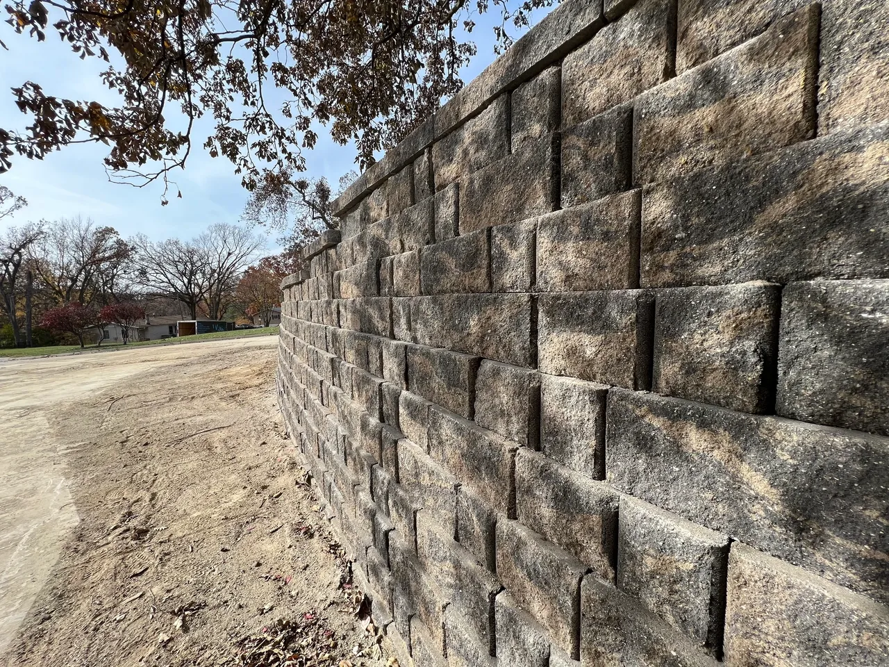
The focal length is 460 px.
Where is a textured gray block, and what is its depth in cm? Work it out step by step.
Pixel: (733, 104)
Edges: (633, 170), (816, 53)
Apparent size = sqrt((816 - 633)^2 + (170 - 53)^2) = 217 px
True size ≈ 31.0 cm
Depth = focal length * true size / apparent size = 460 * 31.0 / 217 = 65.7 cm
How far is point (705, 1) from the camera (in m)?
0.66
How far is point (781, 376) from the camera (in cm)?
64.5
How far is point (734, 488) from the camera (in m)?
0.65
